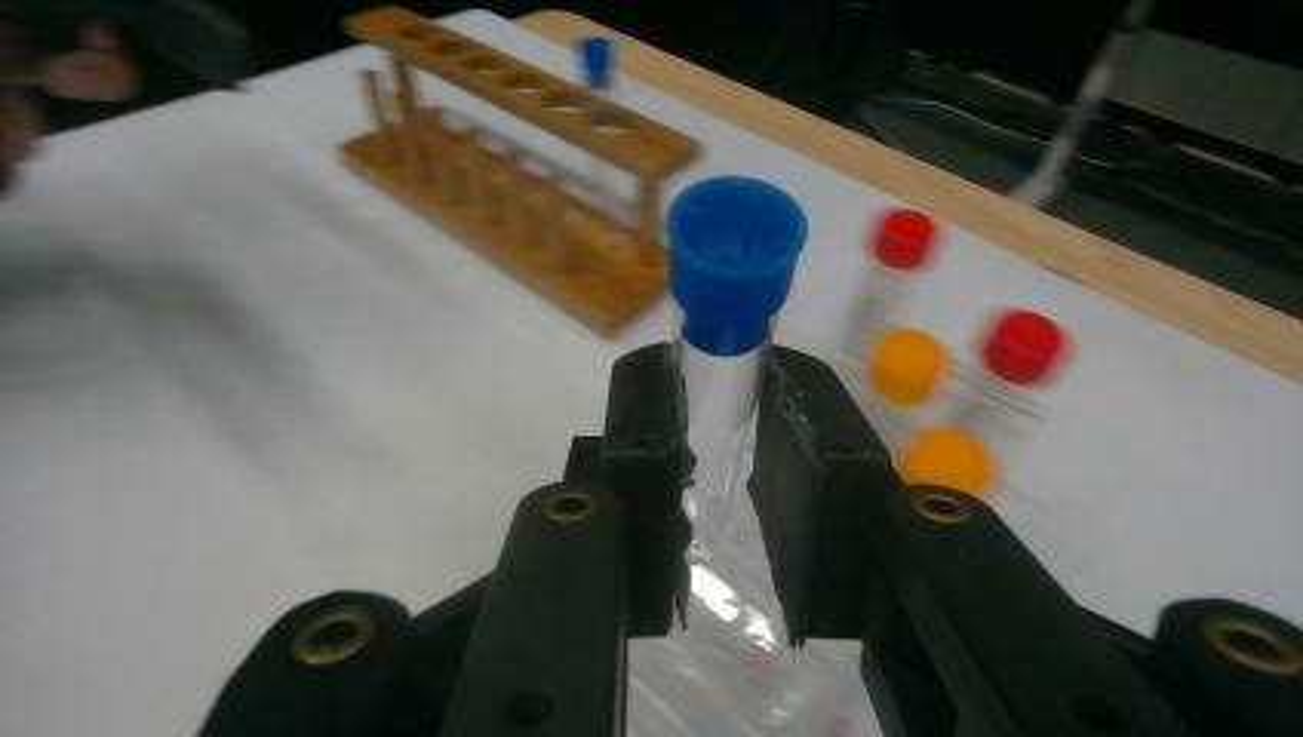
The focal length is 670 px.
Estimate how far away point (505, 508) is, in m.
0.28
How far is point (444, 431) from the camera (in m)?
0.30
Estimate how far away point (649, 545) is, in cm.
7.8
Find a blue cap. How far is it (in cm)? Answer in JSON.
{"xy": [736, 216], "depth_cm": 6.8}
